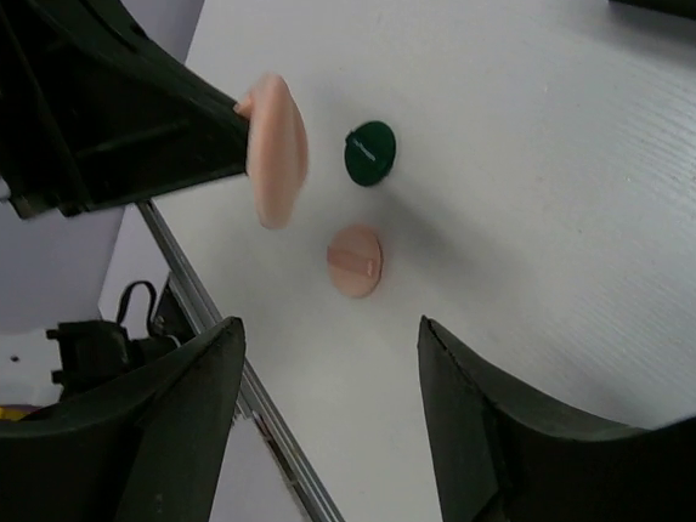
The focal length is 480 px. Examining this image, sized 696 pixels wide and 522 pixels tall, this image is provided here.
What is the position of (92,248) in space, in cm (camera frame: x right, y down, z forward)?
(-41.5, -2.1, 77.4)

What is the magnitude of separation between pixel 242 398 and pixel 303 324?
0.435 feet

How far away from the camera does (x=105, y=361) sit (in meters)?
0.486

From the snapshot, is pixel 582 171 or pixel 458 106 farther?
pixel 458 106

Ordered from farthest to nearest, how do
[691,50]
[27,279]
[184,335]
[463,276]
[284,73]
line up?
[27,279] > [184,335] > [284,73] > [463,276] > [691,50]

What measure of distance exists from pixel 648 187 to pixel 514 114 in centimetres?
9.3

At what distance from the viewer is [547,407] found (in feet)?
0.260

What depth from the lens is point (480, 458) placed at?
8.0cm

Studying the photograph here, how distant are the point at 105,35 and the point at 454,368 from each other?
0.579 feet

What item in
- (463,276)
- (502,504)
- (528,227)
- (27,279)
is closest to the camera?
(502,504)

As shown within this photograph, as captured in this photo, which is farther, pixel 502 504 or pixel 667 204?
pixel 667 204

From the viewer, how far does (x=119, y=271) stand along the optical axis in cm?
76.9

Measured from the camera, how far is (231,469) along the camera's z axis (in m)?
0.508

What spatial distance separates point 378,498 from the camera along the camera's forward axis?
36.3 cm

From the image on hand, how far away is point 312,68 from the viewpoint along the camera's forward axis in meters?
0.448

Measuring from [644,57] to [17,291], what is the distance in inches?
33.65

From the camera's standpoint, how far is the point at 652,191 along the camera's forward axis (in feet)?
0.799

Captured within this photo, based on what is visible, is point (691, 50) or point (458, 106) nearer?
point (691, 50)

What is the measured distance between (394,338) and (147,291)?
45.7 cm

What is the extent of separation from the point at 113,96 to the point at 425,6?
25.9 centimetres

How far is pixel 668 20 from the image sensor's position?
243mm

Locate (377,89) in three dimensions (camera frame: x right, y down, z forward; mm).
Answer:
(24, -139, 388)

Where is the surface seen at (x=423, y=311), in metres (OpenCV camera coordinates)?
(0.054, 0.036, 0.343)
